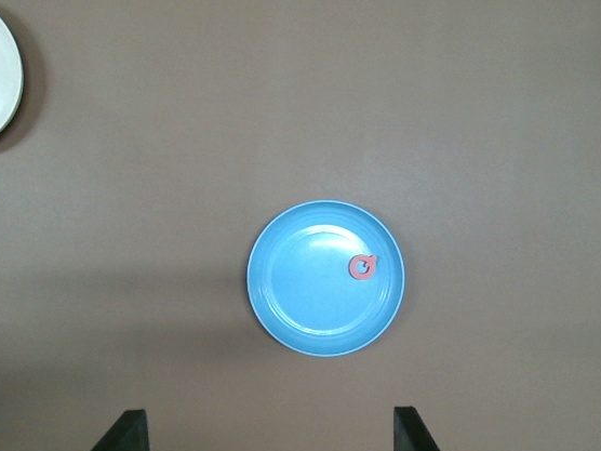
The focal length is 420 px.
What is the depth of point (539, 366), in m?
0.552
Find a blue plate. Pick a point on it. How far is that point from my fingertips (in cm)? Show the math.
Where the fingertips would meet: pixel (272, 413), depth ≈ 16.4 cm
Blue plate: pixel (324, 270), depth ≈ 54.2 cm
Ahead = object depth - fingertip depth = 54.2 - 16.4 = 37.8 cm
Right of the fingertips ≈ 4.3 cm
Down from the fingertips ≈ -4.7 cm
Straight-line distance = √(ahead² + right² + down²) = √(37.8² + 4.3² + (-4.7)²) = 38.3 cm
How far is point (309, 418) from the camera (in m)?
0.562
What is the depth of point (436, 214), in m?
0.541
